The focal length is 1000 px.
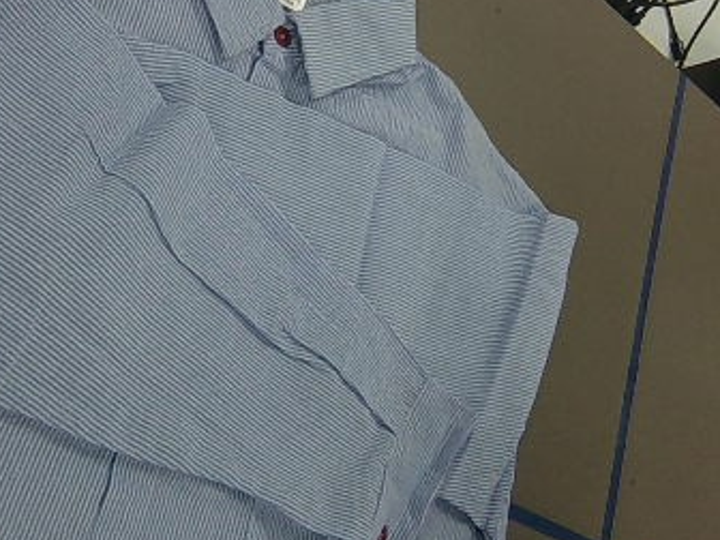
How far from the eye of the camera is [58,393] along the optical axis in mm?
455

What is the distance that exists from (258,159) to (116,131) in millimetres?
88

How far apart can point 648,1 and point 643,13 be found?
0.012 metres

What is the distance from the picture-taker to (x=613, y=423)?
74.1cm

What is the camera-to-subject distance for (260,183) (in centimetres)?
54.6

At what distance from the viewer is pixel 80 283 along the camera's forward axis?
464 mm

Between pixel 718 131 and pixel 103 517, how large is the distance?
2.127 ft

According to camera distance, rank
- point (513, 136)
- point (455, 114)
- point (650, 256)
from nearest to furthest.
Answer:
point (455, 114) → point (513, 136) → point (650, 256)

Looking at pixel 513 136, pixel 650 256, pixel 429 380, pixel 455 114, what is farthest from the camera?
pixel 650 256

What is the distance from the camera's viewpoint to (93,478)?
1.527ft

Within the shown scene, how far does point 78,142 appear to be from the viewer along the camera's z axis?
472 mm

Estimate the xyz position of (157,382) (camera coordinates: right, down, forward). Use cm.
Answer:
(-10.0, 5.6, 49.1)

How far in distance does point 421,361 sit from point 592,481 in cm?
18.9

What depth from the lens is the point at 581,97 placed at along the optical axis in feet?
2.496

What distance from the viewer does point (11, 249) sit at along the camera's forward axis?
0.443m

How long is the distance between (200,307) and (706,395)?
484 millimetres

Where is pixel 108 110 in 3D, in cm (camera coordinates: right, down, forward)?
(-12.5, -7.9, 48.5)

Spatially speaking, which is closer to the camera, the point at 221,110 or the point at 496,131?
the point at 221,110

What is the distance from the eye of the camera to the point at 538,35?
73.5 centimetres

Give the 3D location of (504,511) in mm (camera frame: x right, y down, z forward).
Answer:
(89, 150, 637)

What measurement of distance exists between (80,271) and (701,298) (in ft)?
1.821

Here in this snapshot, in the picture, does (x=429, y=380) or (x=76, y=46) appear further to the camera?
(x=429, y=380)

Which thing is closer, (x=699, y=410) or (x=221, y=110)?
(x=221, y=110)
